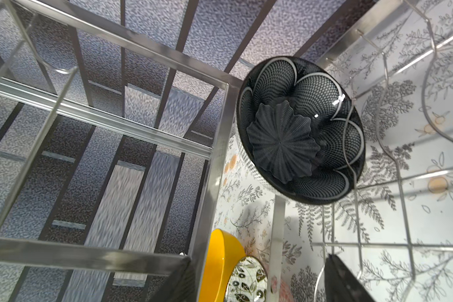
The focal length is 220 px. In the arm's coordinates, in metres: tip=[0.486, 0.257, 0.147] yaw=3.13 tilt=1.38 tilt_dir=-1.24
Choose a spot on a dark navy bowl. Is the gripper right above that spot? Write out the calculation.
Dark navy bowl: pixel (301, 134)
Going straight down, the gripper lands at: (434, 298)
Gap right in the picture ≈ -0.023 m
Gap up in the picture ≈ 0.121 m
Picture right, in the arm's axes = (cos(yaw), sin(yaw)) = (cos(3.13), sin(3.13)) = (-1.000, 0.012)
Picture up, in the arm's axes = (-sin(yaw), cos(yaw)) = (-0.012, -1.000)
Move = gap right × picture right + gap up × picture up = -0.023 × (-1.000, 0.012) + 0.121 × (-0.012, -1.000) = (0.022, -0.121) m
New position = tip + move = (0.486, 0.257) + (0.022, -0.121) = (0.508, 0.136) m
Length of the move = √(0.022² + (-0.121)²) = 0.123 m
Lined up (within 0.02 m)? 0.123 ≥ 0.02, so no
